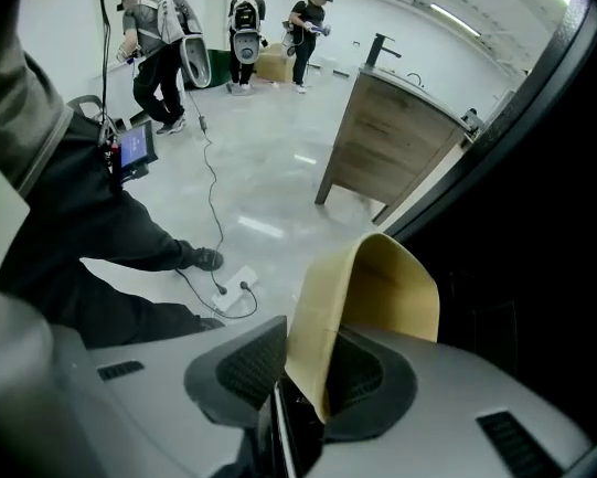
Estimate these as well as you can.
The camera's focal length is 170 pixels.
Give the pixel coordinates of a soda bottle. There isn't a soda bottle in this view.
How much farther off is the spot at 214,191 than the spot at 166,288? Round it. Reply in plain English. About 30 centimetres further away.
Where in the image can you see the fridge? I can't spot any fridge.
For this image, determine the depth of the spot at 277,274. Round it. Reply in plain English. 86 centimetres, roughly.
